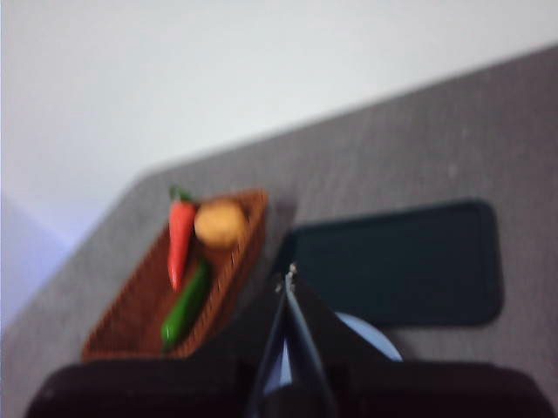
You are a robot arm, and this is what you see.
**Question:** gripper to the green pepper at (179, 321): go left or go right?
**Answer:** left

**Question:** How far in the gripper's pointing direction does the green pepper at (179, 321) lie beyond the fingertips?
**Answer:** 12 inches

